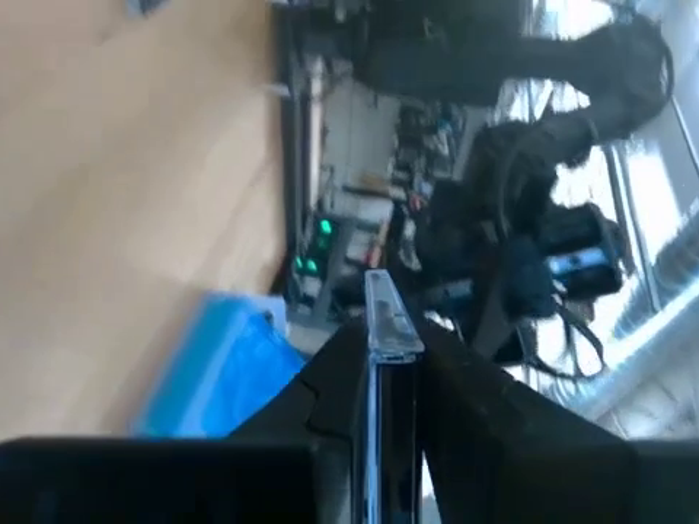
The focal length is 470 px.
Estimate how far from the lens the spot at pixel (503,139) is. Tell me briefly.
Maybe 418 mm.
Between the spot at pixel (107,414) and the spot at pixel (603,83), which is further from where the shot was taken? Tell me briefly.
It's the spot at pixel (603,83).
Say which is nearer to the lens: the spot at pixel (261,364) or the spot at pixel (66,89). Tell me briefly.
The spot at pixel (66,89) sits closer.
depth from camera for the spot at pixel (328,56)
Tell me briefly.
Approximately 546 mm.
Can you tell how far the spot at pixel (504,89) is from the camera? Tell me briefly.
Roughly 542 mm from the viewpoint.
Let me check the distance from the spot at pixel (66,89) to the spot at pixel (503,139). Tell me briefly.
Approximately 336 mm.
